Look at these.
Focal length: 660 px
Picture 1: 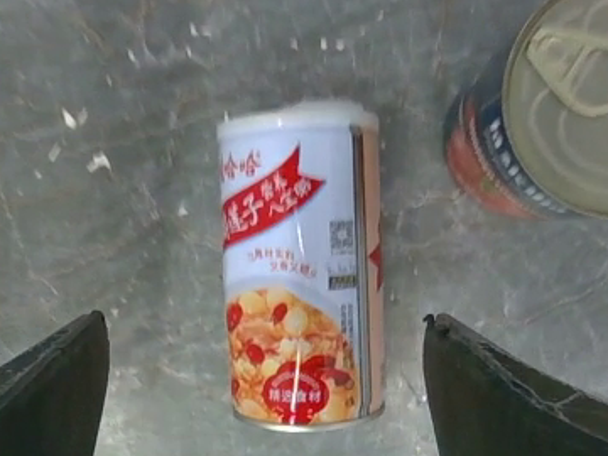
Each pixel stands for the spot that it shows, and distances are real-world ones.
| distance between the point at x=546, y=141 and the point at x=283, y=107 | 0.138 m |
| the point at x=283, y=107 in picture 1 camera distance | 0.308 m |
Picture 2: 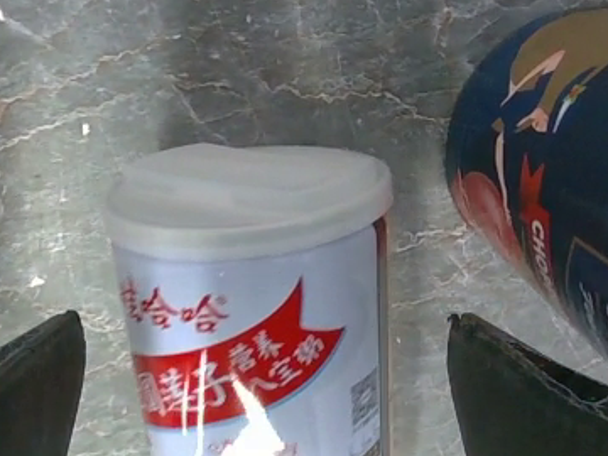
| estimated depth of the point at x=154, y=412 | 0.146 m |
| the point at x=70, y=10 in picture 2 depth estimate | 0.168 m |
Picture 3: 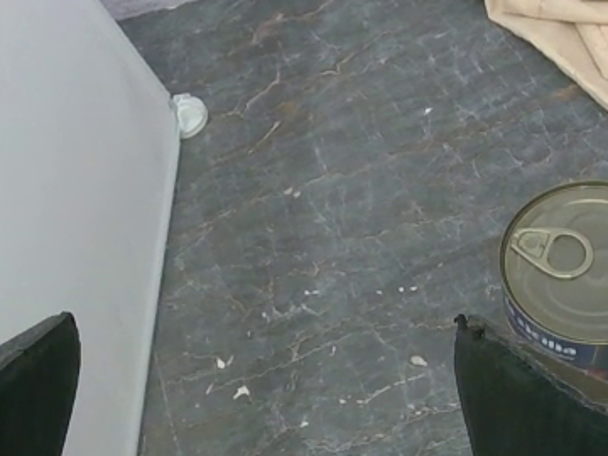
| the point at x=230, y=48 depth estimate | 0.547 m |
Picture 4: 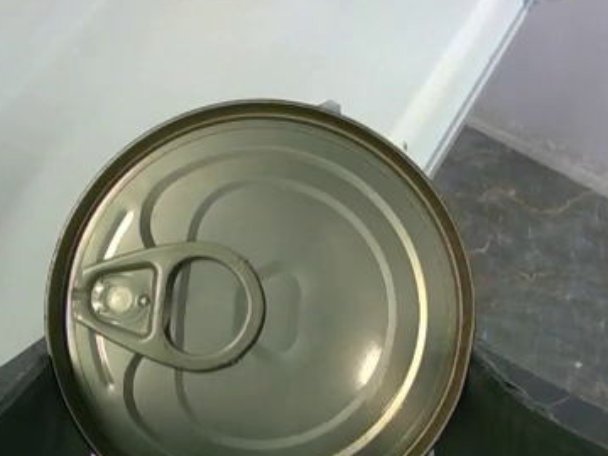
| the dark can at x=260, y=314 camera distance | 0.116 m |
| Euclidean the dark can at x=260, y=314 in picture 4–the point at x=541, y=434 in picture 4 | 0.050 m |
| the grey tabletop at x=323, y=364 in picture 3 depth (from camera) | 0.403 m |
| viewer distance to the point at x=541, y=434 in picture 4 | 0.085 m |
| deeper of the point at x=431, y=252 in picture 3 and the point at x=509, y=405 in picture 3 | the point at x=431, y=252 in picture 3 |
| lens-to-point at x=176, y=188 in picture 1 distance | 0.311 m |
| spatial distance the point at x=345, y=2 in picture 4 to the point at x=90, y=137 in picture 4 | 0.123 m |
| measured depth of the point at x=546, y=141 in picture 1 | 0.201 m |
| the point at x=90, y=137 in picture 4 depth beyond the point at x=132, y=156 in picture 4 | 0.137 m |
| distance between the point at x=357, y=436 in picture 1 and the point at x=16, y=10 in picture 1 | 0.260 m |
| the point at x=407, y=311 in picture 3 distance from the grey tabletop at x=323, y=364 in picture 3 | 0.061 m |
